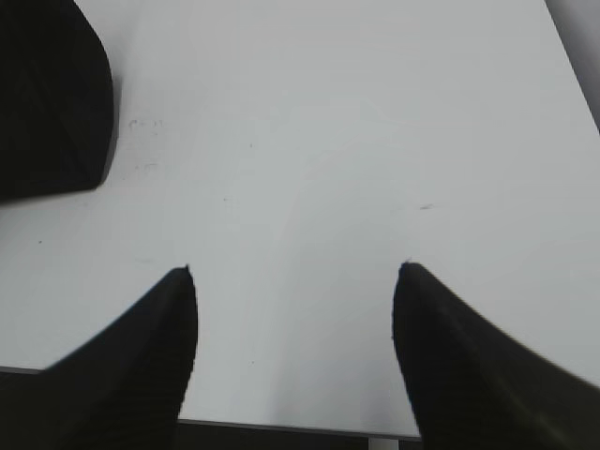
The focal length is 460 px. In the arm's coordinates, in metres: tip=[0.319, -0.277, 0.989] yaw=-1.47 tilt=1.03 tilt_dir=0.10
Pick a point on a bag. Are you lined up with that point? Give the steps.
Bag: at (47, 94)
Going straight down, the gripper lands at: (297, 434)
Error right in the image ≈ -0.174 m
Error up in the image ≈ 0.209 m
Image right, in the arm's axes = (cos(yaw), sin(yaw)) = (cos(-1.47), sin(-1.47)) = (0.101, -0.995)
Image up, in the arm's axes = (-sin(yaw), cos(yaw)) = (0.995, 0.101)
Move = error right * image right + error up * image up = -0.174 * (0.101, -0.995) + 0.209 * (0.995, 0.101) = (0.190, 0.194) m
Target = tip + move = (0.319, -0.277) + (0.190, 0.194) = (0.509, -0.083) m
Distance to move = sqrt(0.190^2 + 0.194^2) = 0.272 m
Lined up (within 0.02 m)? 0.272 >= 0.02, so no
